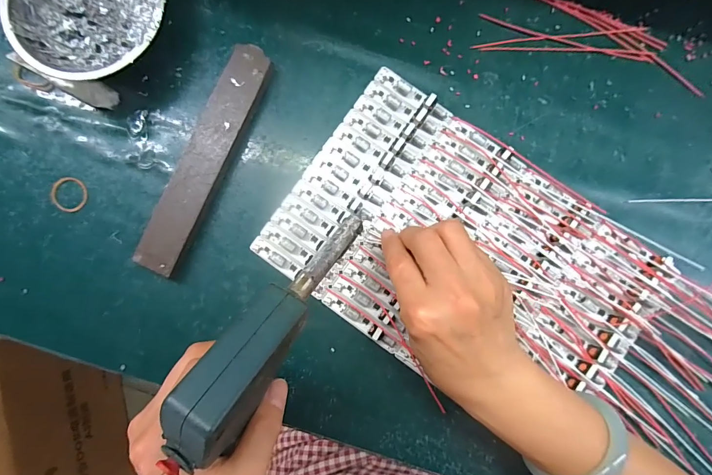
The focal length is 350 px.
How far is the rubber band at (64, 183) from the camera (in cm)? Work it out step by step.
Edge pixels: (49, 195), (88, 195)
Actual span ≈ 3.4 cm
Span in pixels = 88 − 49 = 39 px
Distance = focal length × actual span / span in pixels = 350 × 3.4 / 39 = 30.5 cm
